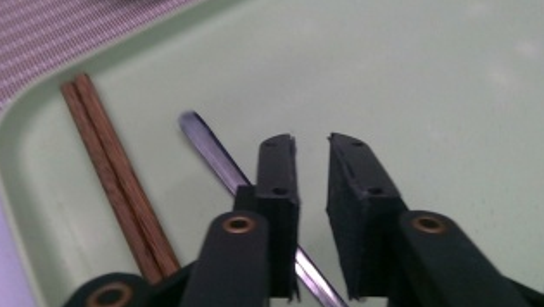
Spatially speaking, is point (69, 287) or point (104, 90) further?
point (104, 90)

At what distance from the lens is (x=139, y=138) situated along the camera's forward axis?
0.535 feet

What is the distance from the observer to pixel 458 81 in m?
0.17

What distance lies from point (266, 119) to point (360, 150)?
3.05 inches

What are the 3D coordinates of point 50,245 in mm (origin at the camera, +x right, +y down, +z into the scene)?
(-81, 34, 138)

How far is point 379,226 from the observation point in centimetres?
7.5

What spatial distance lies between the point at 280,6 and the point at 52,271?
0.538 feet

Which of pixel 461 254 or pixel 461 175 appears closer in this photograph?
pixel 461 254

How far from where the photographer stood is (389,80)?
6.85 inches

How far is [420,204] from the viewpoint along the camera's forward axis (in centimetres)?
14.3

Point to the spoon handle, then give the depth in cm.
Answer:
[211, 152], 15.8 cm

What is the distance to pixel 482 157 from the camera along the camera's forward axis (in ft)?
0.50

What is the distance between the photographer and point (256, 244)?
6.6cm

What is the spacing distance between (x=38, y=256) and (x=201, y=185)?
2.42 inches

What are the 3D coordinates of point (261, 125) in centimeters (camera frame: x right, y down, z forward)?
(-0.4, -1.3, 16.4)

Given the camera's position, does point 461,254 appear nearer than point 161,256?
Yes

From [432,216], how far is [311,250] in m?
0.07

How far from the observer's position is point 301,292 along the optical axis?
0.13 metres

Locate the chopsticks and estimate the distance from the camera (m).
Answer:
(118, 171), 0.149 m
